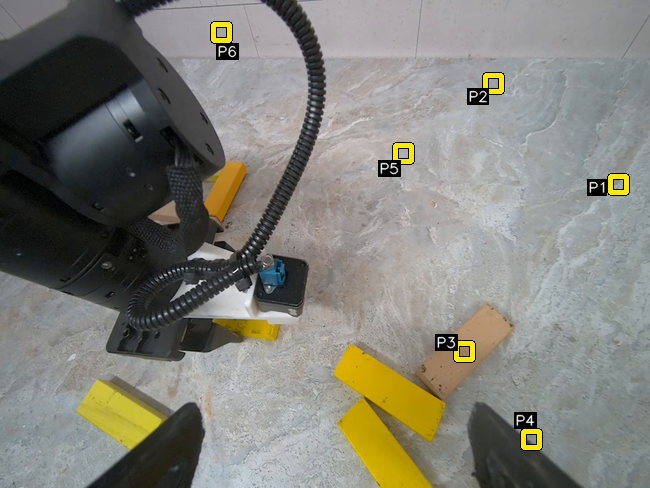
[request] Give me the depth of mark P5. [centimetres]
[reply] roughly 37.7 cm
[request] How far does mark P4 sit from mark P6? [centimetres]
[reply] roughly 76.3 cm
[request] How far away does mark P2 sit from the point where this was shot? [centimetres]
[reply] roughly 42.0 cm
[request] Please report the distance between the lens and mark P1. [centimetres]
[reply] roughly 30.1 cm
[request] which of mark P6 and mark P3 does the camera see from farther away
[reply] mark P6
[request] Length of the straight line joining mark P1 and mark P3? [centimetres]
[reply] roughly 26.4 cm
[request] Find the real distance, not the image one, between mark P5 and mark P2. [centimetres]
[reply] roughly 19.1 cm
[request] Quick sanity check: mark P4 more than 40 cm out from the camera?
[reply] no
